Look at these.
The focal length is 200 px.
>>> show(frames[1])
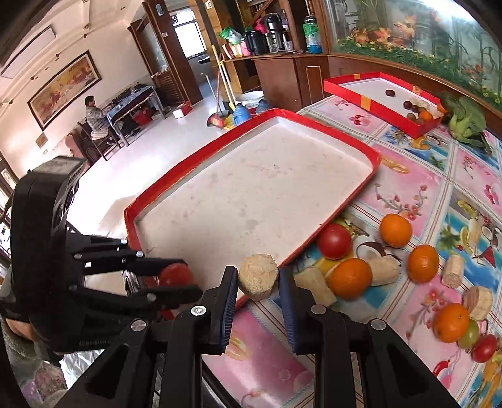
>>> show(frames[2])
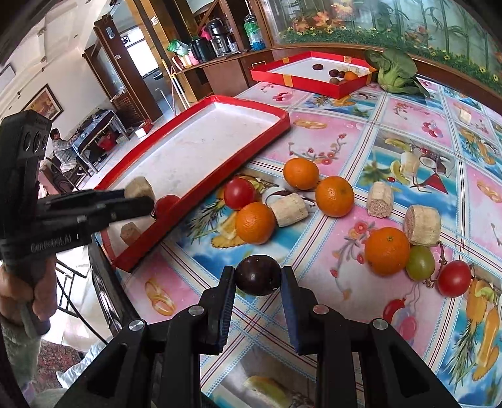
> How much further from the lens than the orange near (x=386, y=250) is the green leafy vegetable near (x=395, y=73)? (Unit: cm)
15.0 cm.
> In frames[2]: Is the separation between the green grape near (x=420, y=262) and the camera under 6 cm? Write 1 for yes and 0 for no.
0
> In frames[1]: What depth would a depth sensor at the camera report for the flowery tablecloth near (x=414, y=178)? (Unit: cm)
20.7 cm.
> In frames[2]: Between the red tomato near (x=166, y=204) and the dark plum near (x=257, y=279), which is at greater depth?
The red tomato.
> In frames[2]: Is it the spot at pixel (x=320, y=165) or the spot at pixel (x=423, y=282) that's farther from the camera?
The spot at pixel (x=320, y=165).
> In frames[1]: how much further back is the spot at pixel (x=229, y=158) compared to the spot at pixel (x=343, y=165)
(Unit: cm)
5.4 cm.
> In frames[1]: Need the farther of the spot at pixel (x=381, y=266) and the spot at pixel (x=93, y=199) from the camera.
The spot at pixel (x=93, y=199).
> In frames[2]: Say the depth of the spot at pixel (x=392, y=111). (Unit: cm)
25.5 cm.
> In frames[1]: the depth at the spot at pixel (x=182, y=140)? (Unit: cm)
230.4 cm.
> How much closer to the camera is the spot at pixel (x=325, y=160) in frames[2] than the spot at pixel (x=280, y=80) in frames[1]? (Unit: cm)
114.6 cm.
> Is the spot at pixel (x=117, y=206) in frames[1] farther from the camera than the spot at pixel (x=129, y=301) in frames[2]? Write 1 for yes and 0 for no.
1
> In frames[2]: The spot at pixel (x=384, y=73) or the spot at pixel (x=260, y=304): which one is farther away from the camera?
The spot at pixel (x=384, y=73).
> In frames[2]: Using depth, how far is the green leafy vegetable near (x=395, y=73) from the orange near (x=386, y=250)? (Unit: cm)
38.9 cm.
